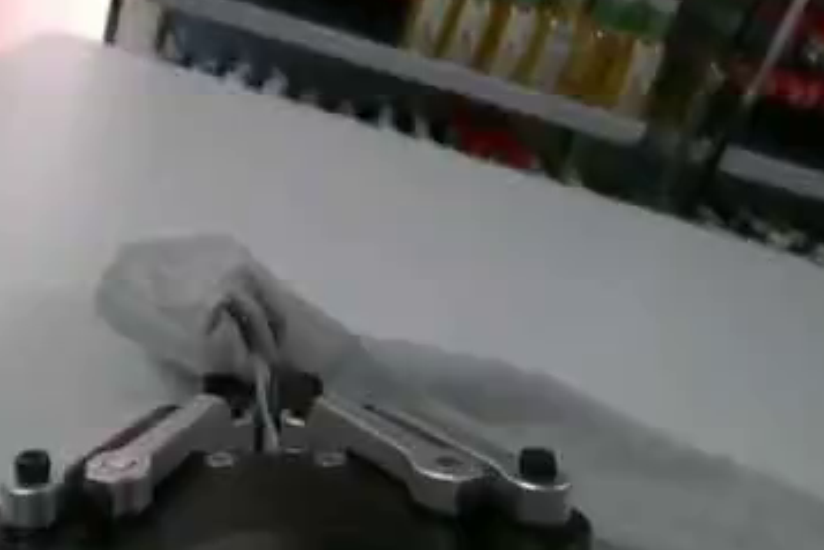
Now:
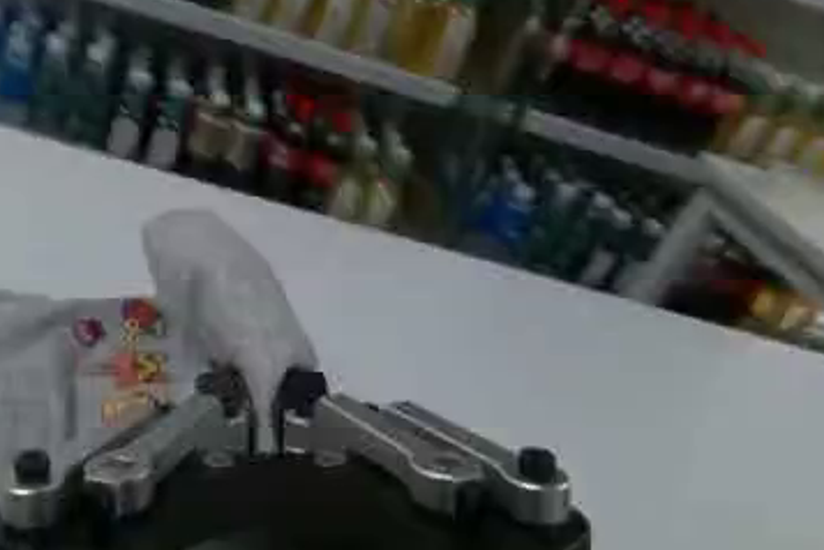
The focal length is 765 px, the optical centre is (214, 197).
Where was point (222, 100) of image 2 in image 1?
[394, 134]
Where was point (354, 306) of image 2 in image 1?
[557, 236]
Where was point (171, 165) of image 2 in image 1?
hidden
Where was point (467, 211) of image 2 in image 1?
hidden
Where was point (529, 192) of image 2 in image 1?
hidden
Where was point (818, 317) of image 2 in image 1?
out of view
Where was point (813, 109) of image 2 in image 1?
out of view
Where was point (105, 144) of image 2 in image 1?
hidden
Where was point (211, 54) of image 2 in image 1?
[381, 93]
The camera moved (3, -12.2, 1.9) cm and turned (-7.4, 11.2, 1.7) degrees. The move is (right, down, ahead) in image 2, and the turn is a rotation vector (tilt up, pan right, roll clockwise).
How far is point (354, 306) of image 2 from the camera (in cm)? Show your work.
Match in image 1: (557, 236)
Lens distortion: small
With the camera's turn undone = (557, 236) rotated by (7.4, -11.2, -1.7) degrees = (390, 130)
Disparity in y = 130 - 306 = -176 px
Pixels from centre = 130 - 197 = -67 px
Depth = (focal length * move down - pixels from centre * move ahead) / disparity = (765 * (-12.2) - (-67) * 1.9) / (-176) = (-9333 - (-127.3)) / (-176) = -9205.7 / (-176) = 52.3 cm
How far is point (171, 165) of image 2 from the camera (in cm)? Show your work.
Match in image 1: hidden, so can't triangulate
Depth ≈ 141.5 cm
